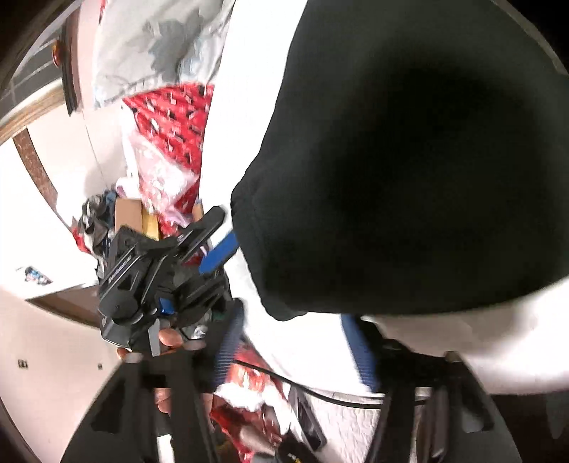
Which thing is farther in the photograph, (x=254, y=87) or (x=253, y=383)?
(x=253, y=383)

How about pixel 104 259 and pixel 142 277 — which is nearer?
pixel 142 277

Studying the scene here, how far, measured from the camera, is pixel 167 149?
1.615ft

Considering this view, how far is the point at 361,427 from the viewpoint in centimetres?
20.7

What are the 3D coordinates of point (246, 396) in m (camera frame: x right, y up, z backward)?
(-0.096, -0.336, -0.395)

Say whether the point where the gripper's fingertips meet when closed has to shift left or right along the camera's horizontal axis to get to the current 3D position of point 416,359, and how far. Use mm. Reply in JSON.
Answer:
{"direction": "right", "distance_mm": 48}

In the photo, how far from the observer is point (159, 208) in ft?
2.198

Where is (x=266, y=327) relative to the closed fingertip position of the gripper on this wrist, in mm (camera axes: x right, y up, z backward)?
(-38, -89, -188)

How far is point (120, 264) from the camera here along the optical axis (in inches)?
4.64

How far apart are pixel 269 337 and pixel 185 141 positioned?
1.722 feet

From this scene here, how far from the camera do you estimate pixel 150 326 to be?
0.157m

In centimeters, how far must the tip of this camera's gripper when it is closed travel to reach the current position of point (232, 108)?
24.7

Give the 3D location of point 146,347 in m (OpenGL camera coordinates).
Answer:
(-0.128, -0.090, -0.149)

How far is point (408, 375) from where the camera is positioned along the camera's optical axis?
6.0 cm

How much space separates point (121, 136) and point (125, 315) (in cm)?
81.6

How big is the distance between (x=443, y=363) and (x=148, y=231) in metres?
0.977

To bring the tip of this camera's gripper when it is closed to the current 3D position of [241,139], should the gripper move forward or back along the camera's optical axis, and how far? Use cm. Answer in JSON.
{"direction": "forward", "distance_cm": 9.7}

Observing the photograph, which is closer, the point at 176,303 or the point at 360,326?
the point at 360,326

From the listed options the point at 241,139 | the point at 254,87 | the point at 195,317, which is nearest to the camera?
the point at 254,87

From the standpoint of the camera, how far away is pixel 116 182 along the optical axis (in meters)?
0.713

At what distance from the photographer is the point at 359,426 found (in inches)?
8.35

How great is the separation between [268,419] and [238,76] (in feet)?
2.289

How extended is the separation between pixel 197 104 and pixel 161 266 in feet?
1.543

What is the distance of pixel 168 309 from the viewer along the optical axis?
0.180 m

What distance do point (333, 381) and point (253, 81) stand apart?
12.73 inches

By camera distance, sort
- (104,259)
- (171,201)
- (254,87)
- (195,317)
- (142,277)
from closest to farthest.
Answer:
(142,277)
(254,87)
(195,317)
(171,201)
(104,259)

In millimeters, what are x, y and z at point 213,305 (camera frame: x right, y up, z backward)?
(-78, -62, -209)
